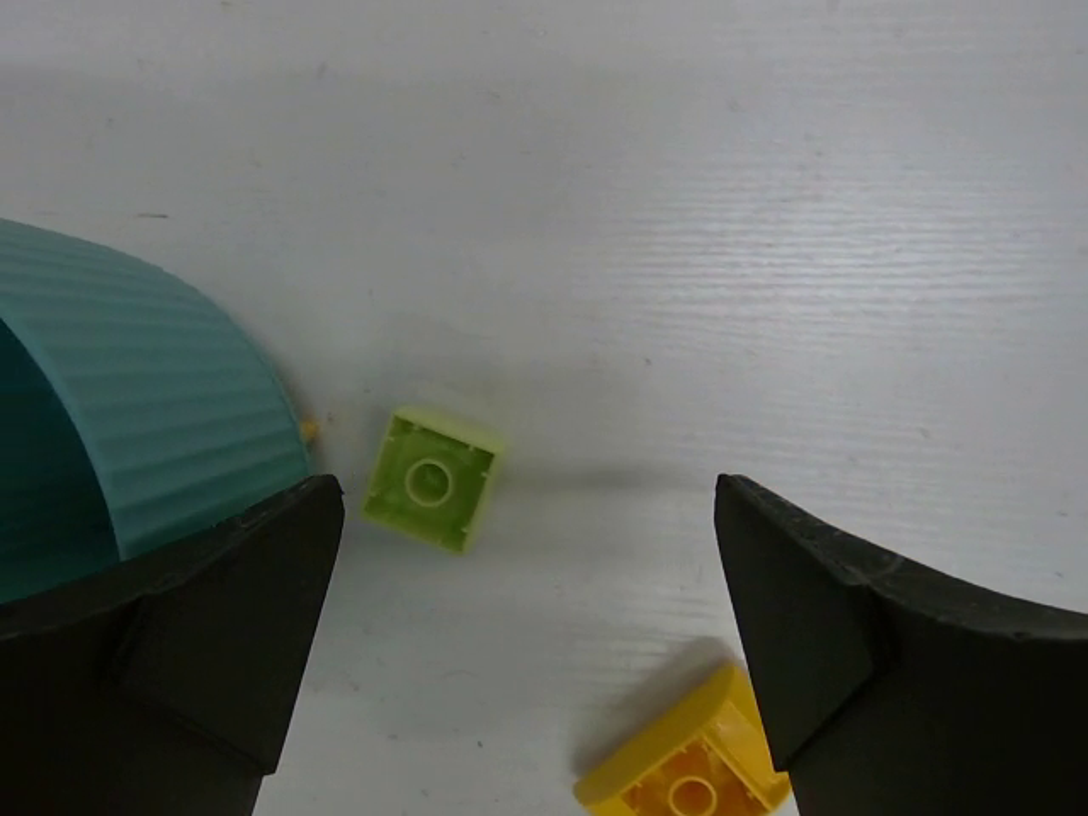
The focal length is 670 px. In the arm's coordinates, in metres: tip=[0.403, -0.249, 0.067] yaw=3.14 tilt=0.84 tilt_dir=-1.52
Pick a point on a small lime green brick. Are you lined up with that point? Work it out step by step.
Small lime green brick: pixel (434, 480)
Spot straight below the gripper: (540, 464)
Error right in the image ≈ -0.028 m
Error up in the image ≈ -0.001 m
Image right, in the arm's axes = (cos(yaw), sin(yaw)) = (cos(3.14), sin(3.14)) = (-1.000, 0.002)
Image up, in the arm's axes = (-sin(yaw), cos(yaw)) = (-0.002, -1.000)
Move = error right * image right + error up * image up = -0.028 * (-1.000, 0.002) + (-0.001) * (-0.002, -1.000) = (0.028, 0.001) m
Goal = tip + move = (0.403, -0.249) + (0.028, 0.001) = (0.431, -0.248) m
Distance to move = sqrt(0.028^2 + 0.001^2) = 0.028 m
Lined up (within 0.02 m)? 0.028 >= 0.02, so no
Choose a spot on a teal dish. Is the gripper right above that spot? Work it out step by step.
Teal dish: pixel (135, 408)
Spot straight below the gripper: (540, 464)
Error right in the image ≈ -0.070 m
Error up in the image ≈ 0.020 m
Image right, in the arm's axes = (cos(yaw), sin(yaw)) = (cos(3.14), sin(3.14)) = (-1.000, 0.002)
Image up, in the arm's axes = (-sin(yaw), cos(yaw)) = (-0.002, -1.000)
Move = error right * image right + error up * image up = -0.070 * (-1.000, 0.002) + 0.020 * (-0.002, -1.000) = (0.070, -0.020) m
Goal = tip + move = (0.403, -0.249) + (0.070, -0.020) = (0.473, -0.269) m
Distance to move = sqrt(0.070^2 + (-0.020)^2) = 0.073 m
Lined up (within 0.02 m)? 0.073 >= 0.02, so no
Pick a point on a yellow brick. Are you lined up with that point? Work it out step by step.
Yellow brick: pixel (691, 774)
Spot straight below the gripper: (540, 464)
Error right in the image ≈ 0.042 m
Error up in the image ≈ -0.084 m
Image right, in the arm's axes = (cos(yaw), sin(yaw)) = (cos(3.14), sin(3.14)) = (-1.000, 0.002)
Image up, in the arm's axes = (-sin(yaw), cos(yaw)) = (-0.002, -1.000)
Move = error right * image right + error up * image up = 0.042 * (-1.000, 0.002) + (-0.084) * (-0.002, -1.000) = (-0.042, 0.084) m
Goal = tip + move = (0.403, -0.249) + (-0.042, 0.084) = (0.361, -0.165) m
Distance to move = sqrt((-0.042)^2 + 0.084^2) = 0.094 m
Lined up (within 0.02 m)? 0.094 >= 0.02, so no
